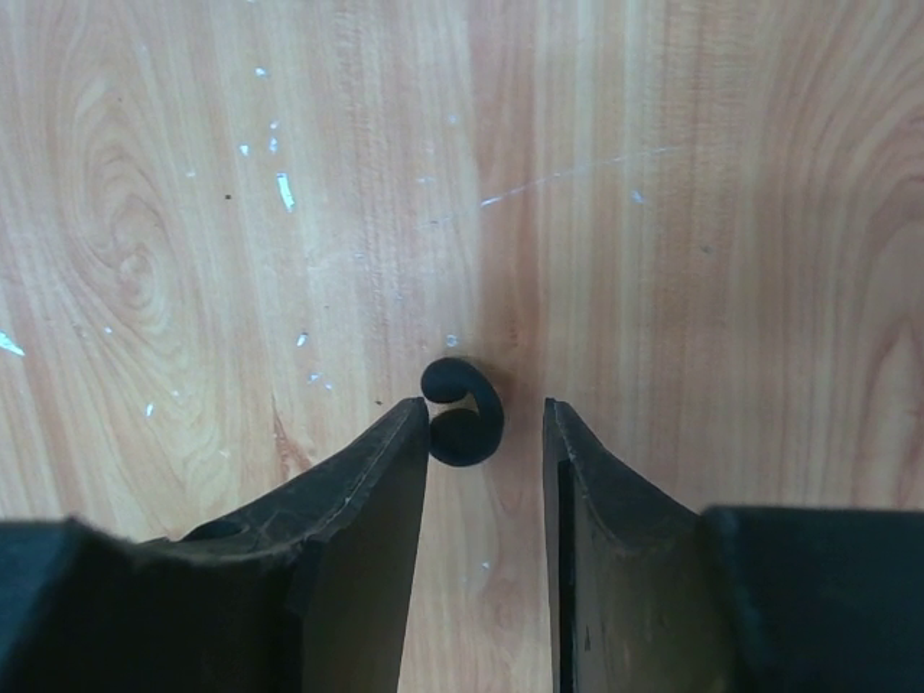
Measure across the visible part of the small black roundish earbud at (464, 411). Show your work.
Real size ~ 2.8 cm
Edges: (457, 358), (472, 466)
Size in the image = sqrt((472 - 457)**2 + (466 - 358)**2) = 109 px
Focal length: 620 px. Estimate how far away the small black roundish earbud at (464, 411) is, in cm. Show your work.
Depth = focal length * real size / size in the image = 620 * 2.8 / 109 = 15.9 cm
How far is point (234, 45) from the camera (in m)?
0.139
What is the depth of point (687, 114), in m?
0.132
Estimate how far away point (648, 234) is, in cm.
14.2
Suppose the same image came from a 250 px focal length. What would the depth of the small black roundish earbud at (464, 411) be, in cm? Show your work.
Depth = focal length * real size / size in the image = 250 * 2.8 / 109 = 6.4 cm
